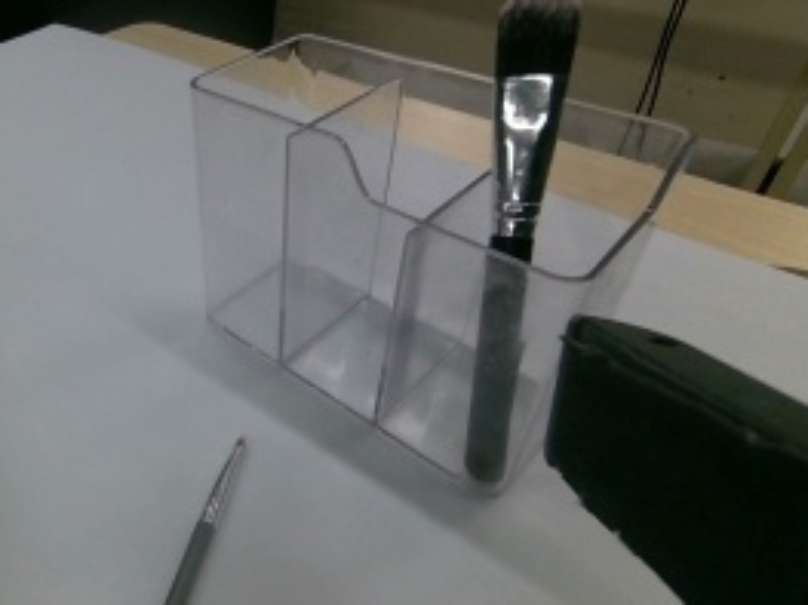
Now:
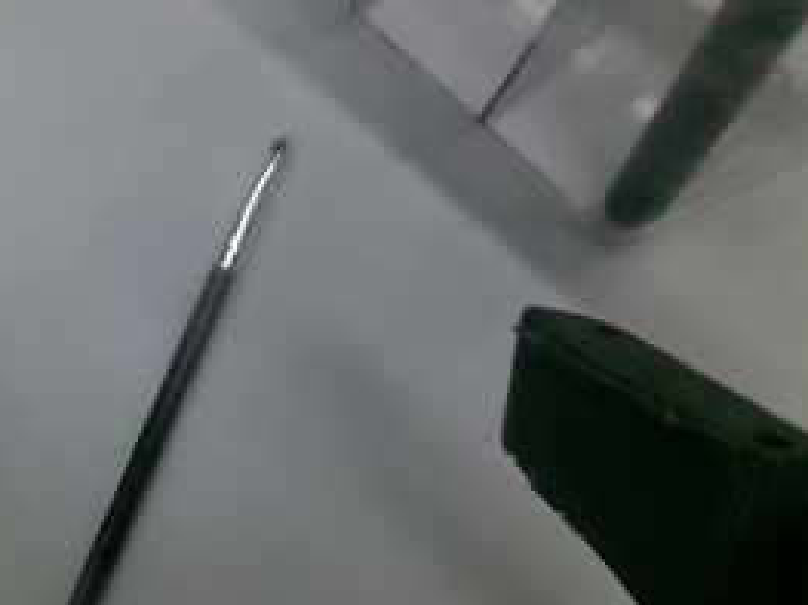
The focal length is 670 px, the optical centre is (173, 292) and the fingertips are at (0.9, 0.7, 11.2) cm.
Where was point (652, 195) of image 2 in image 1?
[491, 458]
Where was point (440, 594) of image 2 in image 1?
out of view
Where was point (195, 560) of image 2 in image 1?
out of view
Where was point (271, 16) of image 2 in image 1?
[228, 370]
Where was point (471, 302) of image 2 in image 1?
[392, 542]
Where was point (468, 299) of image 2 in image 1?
[389, 540]
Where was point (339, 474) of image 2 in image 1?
out of view
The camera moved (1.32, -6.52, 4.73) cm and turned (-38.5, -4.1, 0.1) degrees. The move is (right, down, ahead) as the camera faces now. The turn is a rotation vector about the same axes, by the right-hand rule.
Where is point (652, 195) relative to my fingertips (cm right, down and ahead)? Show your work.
In image 1: (491, 458)
Lens distortion: small
Corrected for the turn = (491, 458) rotated by (38.5, 4.1, -0.1) degrees = (578, -18)
Disparity in y = -18 − 195 = -213 px
Pixels from centre = -18 − 292 = -310 px
Depth = (focal length × move down − pixels from centre × move ahead) ÷ disparity = (670 × (-6.52) − (-310) × 4.73) ÷ (-213) = (-4368.4 − (-1466.3)) ÷ (-213) = -2902.1 ÷ (-213) = 13.6 cm
Right of the camera = (x − centre x) × depth ÷ focal length = (652 − 173) × 13.6 ÷ 670 = 9.7 cm
Down from the camera = (y − centre y) × depth ÷ focal length = (195 − 292) × 13.6 ÷ 670 = -2.0 cm
From the fingertips = (right, down, depth) − fingertips = (9.7, -2.0, 13.6) − (0.9, 0.7, 11.2) = (8.8, -2.7, 2.4) cm
Is that point where the fingertips would close? no
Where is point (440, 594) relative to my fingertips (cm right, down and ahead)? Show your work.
In image 1: out of view, so can't triangulate
Depth ≈ 13.6 cm
Right of the camera = (x − centre x) × depth ÷ focal length = (440 − 173) × 13.6 ÷ 670 = 5.4 cm
Down from the camera = (y − centre y) × depth ÷ focal length = (594 − 292) × 13.6 ÷ 670 = 6.1 cm
From the fingertips = (right, down, depth) − fingertips = (5.4, 6.1, 13.6) − (0.9, 0.7, 11.2) = (4.5, 5.4, 2.4) cm
Is that point where the fingertips would close? no
